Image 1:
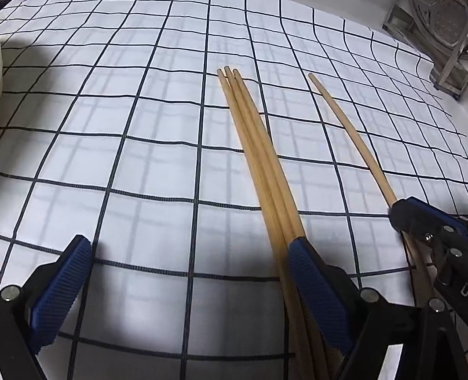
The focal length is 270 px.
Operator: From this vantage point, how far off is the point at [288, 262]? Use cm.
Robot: About 13.2 cm.
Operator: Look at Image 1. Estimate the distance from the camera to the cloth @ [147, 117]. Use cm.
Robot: About 16.5 cm.
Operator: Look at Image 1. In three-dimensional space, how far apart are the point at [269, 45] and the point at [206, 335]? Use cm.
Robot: About 26.6 cm.
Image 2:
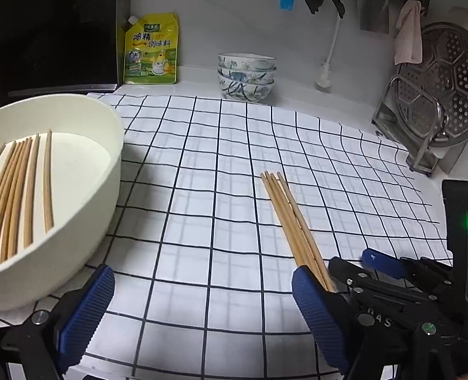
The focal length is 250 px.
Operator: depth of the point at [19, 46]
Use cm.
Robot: About 36.2 cm.
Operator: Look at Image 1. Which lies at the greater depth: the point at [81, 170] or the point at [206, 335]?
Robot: The point at [81, 170].
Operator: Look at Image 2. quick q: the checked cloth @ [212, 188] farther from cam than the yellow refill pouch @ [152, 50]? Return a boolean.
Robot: False
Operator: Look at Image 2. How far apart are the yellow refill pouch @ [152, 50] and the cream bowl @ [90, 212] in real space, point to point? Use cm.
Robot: About 48.2 cm.
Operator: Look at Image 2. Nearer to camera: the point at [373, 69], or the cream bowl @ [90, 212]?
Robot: The cream bowl @ [90, 212].
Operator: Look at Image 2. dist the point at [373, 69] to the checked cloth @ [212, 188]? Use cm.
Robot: About 55.7 cm.
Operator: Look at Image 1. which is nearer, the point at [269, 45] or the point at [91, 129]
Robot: The point at [91, 129].
